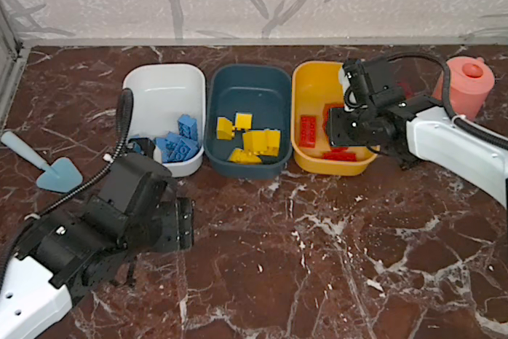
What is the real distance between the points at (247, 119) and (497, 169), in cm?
57.1
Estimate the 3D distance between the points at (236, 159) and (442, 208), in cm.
38.4
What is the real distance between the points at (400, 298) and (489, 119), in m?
0.435
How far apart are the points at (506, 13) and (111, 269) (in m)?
1.047
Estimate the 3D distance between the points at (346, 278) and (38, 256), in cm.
54.9
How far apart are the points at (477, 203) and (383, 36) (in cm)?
46.8
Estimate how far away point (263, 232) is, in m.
0.938
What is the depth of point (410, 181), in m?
1.002
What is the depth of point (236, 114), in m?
1.068
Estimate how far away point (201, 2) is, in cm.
118.8
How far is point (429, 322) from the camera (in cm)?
84.4
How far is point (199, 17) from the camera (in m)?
1.226
